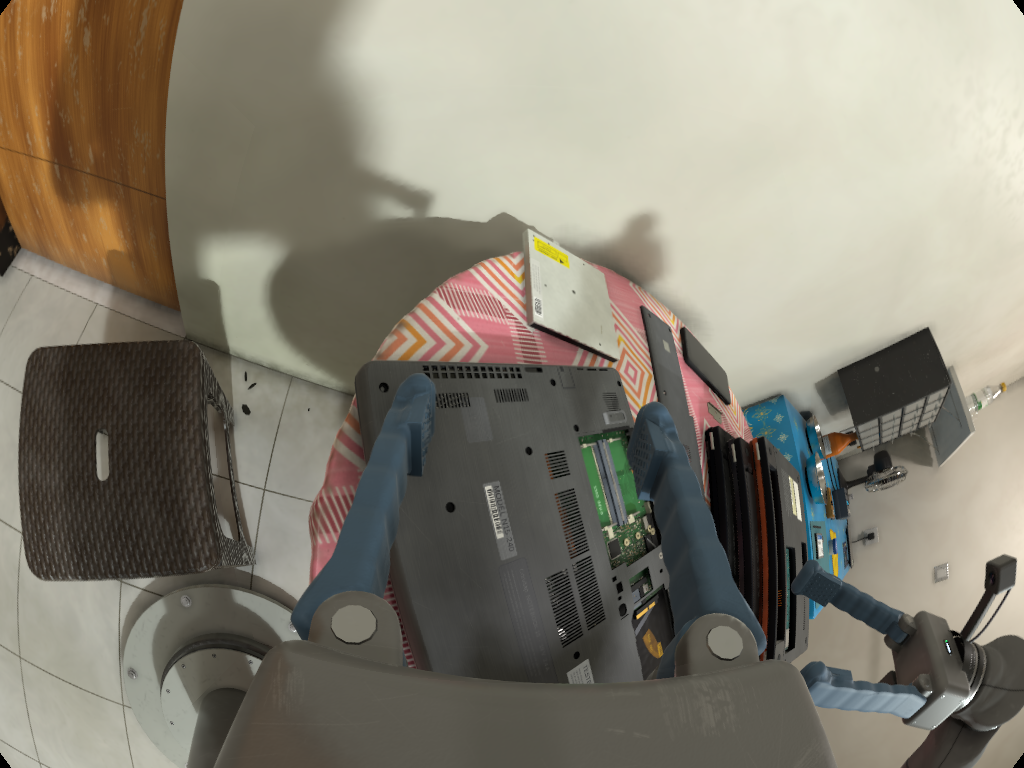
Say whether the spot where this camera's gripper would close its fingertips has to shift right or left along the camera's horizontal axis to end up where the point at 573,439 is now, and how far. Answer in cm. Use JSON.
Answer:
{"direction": "right", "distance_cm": 3.8}

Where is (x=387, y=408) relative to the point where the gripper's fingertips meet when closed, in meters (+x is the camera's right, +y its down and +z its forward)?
(-0.082, -0.003, 0.035)

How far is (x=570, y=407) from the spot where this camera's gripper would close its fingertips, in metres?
0.136

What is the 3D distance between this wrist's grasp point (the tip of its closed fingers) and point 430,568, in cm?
10.2

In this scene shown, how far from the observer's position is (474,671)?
177 mm

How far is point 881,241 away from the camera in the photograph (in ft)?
1.235

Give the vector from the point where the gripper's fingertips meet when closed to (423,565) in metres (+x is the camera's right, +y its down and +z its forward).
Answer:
(-0.059, 0.082, 0.012)

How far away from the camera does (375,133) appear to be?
1.113ft

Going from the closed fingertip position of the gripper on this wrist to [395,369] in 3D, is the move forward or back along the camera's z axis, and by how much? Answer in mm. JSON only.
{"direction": "forward", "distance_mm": 47}

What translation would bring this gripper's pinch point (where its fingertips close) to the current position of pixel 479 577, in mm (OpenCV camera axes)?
(-30, 97, 29)

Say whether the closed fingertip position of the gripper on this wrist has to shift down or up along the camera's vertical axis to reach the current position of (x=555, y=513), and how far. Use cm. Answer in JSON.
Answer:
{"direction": "down", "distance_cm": 7.5}

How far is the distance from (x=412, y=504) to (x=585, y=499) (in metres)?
0.140

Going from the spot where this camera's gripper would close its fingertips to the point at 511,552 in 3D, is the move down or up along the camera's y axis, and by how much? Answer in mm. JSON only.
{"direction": "down", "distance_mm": 89}

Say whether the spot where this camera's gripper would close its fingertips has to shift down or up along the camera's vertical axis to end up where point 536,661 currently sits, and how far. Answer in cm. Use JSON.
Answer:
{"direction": "down", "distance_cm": 16.3}

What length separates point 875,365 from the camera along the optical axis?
0.641 m

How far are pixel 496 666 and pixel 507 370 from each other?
20.3cm

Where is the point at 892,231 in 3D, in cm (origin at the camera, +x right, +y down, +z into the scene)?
(60.8, -24.4, 35.2)

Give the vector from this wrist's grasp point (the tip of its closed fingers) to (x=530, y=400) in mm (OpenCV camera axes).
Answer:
(3, -5, 106)

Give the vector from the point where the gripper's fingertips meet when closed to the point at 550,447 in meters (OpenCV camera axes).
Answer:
(0.018, 0.030, 0.102)

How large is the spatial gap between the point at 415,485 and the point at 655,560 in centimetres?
23.9
